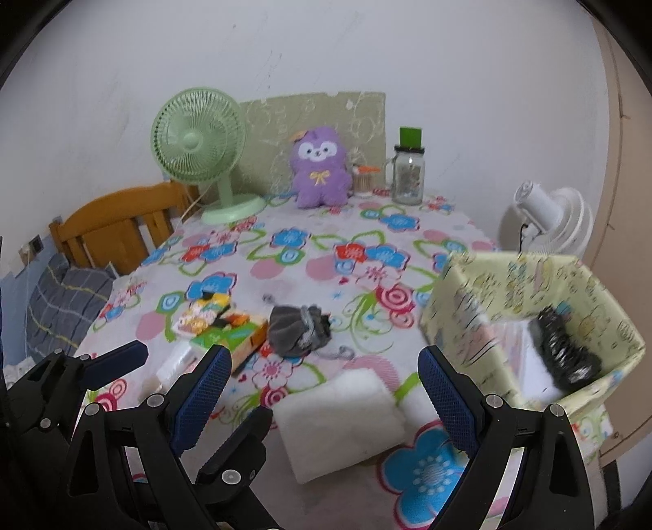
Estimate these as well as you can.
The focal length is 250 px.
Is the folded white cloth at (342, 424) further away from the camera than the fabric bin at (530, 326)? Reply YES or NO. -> NO
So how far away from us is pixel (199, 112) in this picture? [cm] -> Maybe 36.3cm.
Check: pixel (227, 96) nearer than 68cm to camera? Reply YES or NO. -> YES
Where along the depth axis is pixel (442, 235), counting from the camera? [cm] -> Close to 43.5cm.
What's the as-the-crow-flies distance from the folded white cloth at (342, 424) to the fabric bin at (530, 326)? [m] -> Looks like 0.244m.
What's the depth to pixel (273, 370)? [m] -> About 0.231m.
